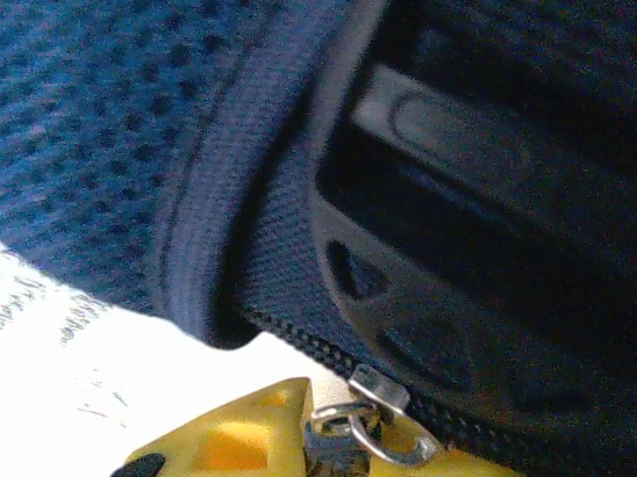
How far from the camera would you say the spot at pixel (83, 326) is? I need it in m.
about 0.115 m
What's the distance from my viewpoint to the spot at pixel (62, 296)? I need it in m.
about 0.119 m
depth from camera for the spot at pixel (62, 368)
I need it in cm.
about 11.1 cm
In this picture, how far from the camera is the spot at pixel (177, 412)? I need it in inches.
about 4.2 in
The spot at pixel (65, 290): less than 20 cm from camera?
yes
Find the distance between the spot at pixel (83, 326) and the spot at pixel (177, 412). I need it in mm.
about 33 mm
